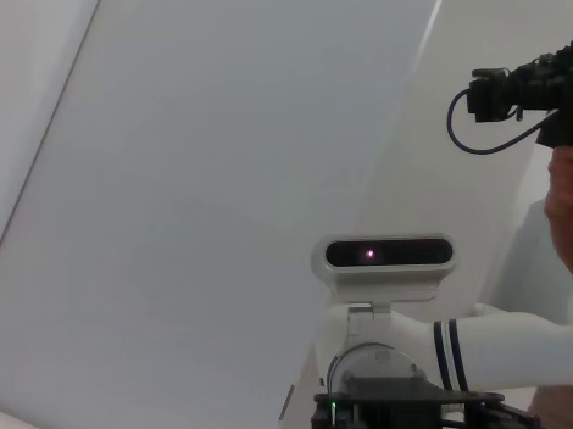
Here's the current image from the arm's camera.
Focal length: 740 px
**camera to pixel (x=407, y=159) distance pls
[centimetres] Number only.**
181.5

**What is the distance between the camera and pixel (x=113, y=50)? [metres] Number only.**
0.858

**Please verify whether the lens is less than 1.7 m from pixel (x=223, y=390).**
yep

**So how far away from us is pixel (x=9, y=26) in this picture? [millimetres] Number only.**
718

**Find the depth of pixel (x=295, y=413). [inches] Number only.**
32.2

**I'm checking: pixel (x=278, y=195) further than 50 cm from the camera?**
yep

